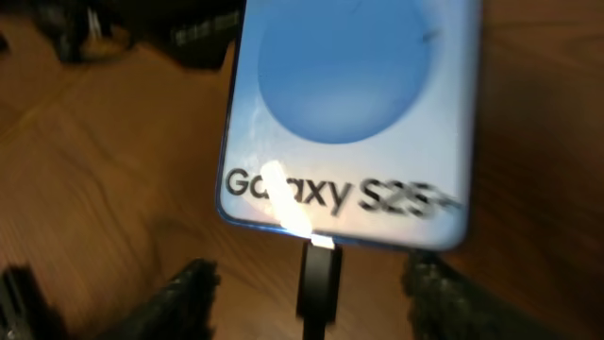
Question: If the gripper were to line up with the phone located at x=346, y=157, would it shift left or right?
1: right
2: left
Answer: 1: right

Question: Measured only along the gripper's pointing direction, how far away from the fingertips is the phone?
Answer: 1.1 cm

